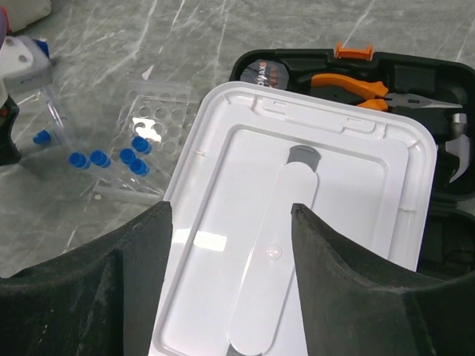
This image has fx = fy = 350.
[request] With only leftward moves allowed in the camera's view, which of the white lid at <228, 302> or the blue-capped test tube at <141, 144> should be moved to close the gap between them?
[reply] the white lid
[request] If the arm swaps the places of the white lid at <228, 302> and the blue-capped test tube at <141, 144>, which way does the blue-capped test tube at <141, 144> travel in the image, left or right?
[reply] right
[request] If the robot must leave behind whichever item appears nearer the bottom of the photo, which of the white lid at <228, 302> or the blue-capped test tube at <141, 144> does it take?
[reply] the blue-capped test tube
